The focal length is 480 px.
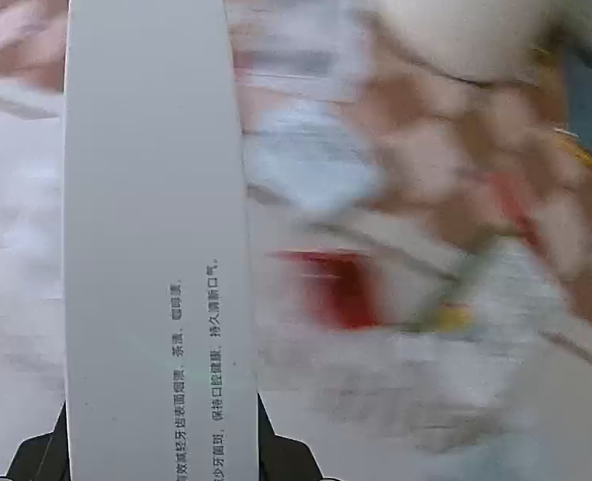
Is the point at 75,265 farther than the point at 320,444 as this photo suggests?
No

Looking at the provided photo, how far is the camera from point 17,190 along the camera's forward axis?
24.4 cm

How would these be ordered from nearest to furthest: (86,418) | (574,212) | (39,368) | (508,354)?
(86,418) < (39,368) < (508,354) < (574,212)

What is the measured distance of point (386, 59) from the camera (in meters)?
0.337

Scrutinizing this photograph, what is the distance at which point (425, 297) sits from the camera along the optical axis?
0.255 meters

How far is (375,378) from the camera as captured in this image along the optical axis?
9.20 inches

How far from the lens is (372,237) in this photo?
0.268 m

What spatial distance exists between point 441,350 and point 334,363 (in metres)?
0.059

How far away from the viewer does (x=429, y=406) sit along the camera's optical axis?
9.05 inches

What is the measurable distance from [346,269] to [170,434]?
0.598 feet

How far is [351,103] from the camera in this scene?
12.23 inches

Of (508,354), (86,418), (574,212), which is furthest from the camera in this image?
(574,212)

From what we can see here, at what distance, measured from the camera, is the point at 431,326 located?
0.248 metres

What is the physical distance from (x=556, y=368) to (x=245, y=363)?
0.793ft

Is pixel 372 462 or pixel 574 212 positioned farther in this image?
pixel 574 212

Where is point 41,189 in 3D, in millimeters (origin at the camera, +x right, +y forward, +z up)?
(-143, 247, 31)

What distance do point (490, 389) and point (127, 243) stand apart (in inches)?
8.64

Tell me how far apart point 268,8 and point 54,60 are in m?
0.163

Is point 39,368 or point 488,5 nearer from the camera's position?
point 39,368

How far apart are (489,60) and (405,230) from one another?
19.5cm

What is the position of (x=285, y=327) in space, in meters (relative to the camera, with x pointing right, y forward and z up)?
(-0.005, 0.234, -0.042)

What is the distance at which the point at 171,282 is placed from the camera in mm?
87

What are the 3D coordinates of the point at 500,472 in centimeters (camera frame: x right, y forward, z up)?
(11.6, 21.6, -11.5)
